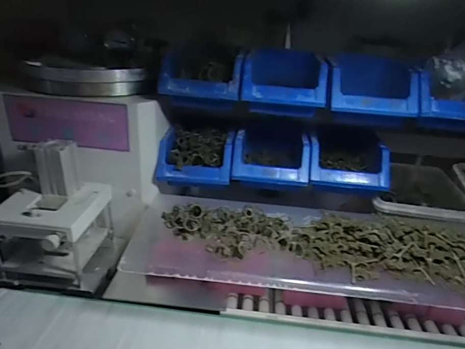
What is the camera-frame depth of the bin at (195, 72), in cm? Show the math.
Edge pixels: (158, 76), (240, 76)
True size parallel to the image plane ≈ 13.1 cm
Size in pixels = 240 − 158 = 82 px
Focal length ≈ 370 px
Distance from the camera = focal length × true size ÷ size in pixels = 370 × 13.1 ÷ 82 = 59.1 cm
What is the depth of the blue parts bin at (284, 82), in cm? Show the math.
Edge pixels: (241, 82), (327, 82)
True size parallel to the image plane ≈ 13.9 cm
Size in pixels = 327 − 241 = 86 px
Distance from the camera = focal length × true size ÷ size in pixels = 370 × 13.9 ÷ 86 = 59.8 cm
